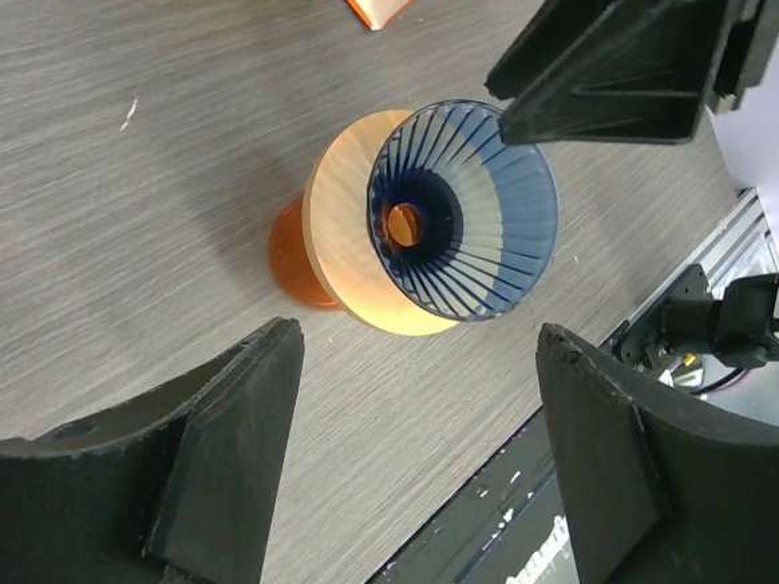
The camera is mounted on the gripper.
Measured from the fingertips, the dripper at [418, 327] is 12.8 centimetres away.
